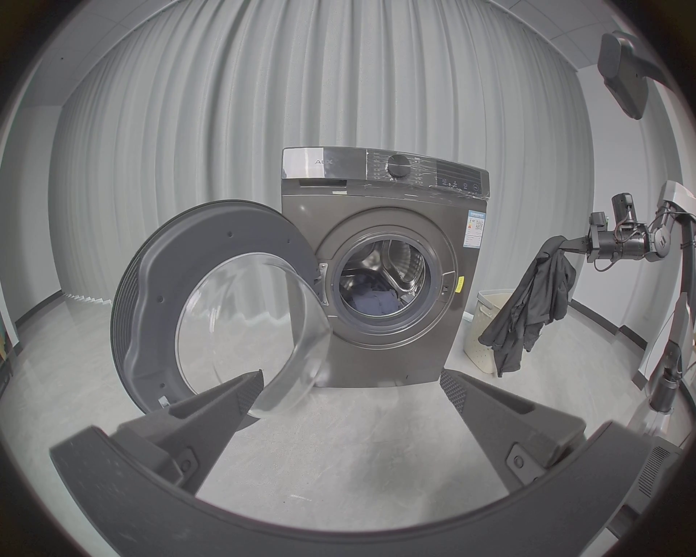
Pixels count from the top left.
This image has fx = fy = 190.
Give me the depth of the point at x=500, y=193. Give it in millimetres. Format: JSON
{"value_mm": 938}
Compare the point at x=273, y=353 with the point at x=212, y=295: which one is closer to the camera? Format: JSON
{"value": "point at x=212, y=295"}
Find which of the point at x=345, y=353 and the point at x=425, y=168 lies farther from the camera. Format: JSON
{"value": "point at x=345, y=353"}
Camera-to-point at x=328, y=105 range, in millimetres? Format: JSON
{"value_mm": 759}
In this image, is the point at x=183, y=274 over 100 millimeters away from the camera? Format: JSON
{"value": true}
